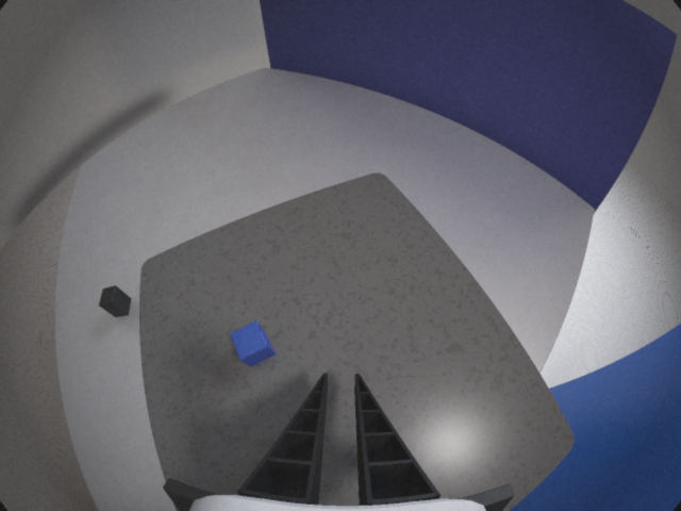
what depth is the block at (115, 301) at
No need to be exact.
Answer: That's 199 mm.
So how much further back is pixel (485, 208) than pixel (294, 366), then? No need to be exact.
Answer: Approximately 92 mm.
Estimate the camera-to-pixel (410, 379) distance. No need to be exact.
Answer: Depth: 178 mm.
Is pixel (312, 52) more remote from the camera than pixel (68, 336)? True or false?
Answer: True
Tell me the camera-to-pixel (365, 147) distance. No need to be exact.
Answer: Roughly 364 mm.
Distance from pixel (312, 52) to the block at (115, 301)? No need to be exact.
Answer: roughly 786 mm
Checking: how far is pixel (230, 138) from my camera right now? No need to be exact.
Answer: The camera is 418 mm from pixel (230, 138).
